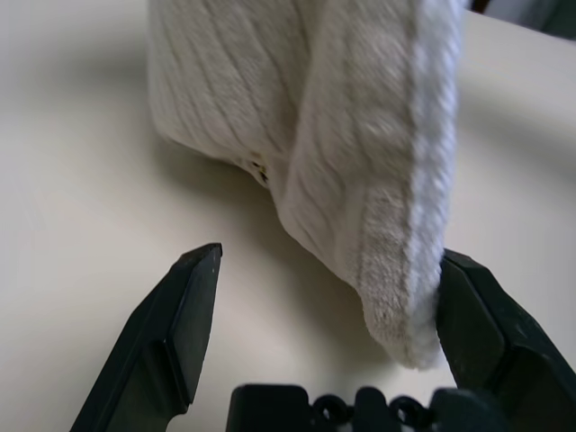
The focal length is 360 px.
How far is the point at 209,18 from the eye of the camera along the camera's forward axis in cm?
14.8

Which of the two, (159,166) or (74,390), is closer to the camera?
(74,390)

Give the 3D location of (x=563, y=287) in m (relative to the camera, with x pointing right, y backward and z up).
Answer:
(0.172, -0.219, -0.043)

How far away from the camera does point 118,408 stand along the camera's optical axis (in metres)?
0.062

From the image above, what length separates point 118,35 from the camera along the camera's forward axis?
329 millimetres

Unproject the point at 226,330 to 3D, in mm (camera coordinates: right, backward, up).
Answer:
(-27, -158, -50)

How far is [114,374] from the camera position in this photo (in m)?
0.066

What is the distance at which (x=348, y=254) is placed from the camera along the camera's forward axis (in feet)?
0.419

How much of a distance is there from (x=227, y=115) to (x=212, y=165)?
0.236ft

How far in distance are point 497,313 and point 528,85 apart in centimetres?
44.4

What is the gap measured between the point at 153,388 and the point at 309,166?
0.296 ft

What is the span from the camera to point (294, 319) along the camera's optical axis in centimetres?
16.7

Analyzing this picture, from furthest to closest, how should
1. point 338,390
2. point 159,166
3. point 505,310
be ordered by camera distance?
point 159,166
point 338,390
point 505,310

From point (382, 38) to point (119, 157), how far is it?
0.185m

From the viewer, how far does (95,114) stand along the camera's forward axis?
251 millimetres

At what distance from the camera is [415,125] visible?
0.332 feet

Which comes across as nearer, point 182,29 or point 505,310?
point 505,310

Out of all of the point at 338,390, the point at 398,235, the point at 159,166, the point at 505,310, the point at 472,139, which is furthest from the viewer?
the point at 472,139

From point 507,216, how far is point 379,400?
241mm

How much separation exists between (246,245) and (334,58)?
11.0cm

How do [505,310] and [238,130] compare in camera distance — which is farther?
[238,130]

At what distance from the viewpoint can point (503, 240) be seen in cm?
23.6

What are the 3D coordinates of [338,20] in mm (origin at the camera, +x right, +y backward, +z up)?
(15, -106, 60)
